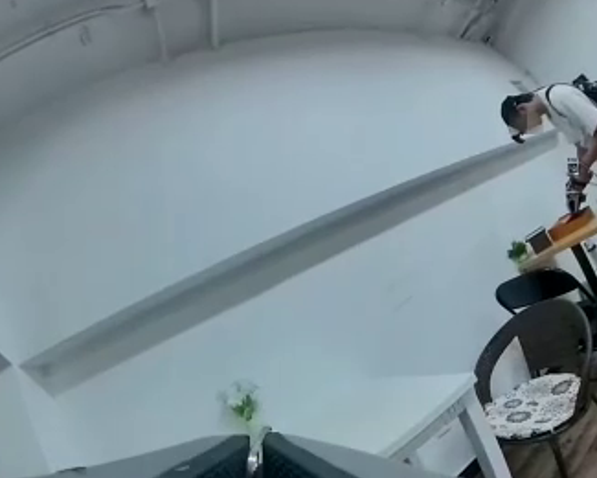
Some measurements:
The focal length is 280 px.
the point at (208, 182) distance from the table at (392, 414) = 1.18 m
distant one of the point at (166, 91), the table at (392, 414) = The point at (166, 91)
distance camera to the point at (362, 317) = 1.26 m
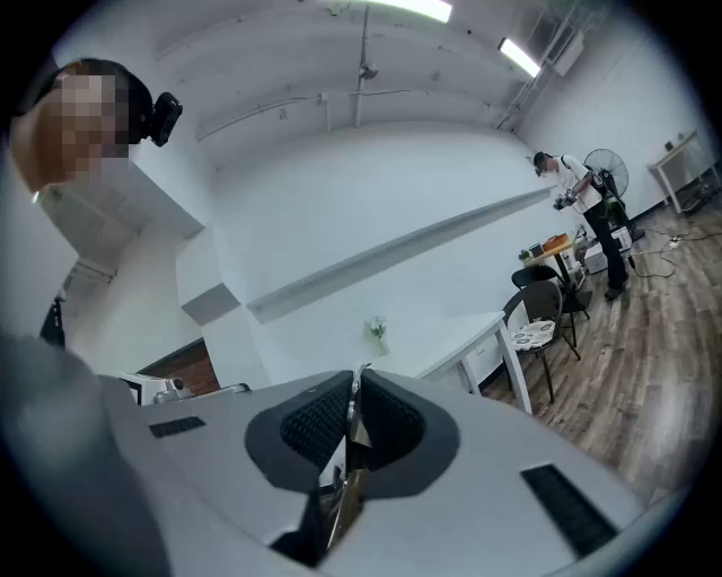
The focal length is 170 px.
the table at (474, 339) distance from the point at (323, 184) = 1.61 m
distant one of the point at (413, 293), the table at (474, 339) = The point at (413, 293)
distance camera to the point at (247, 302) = 1.07 m
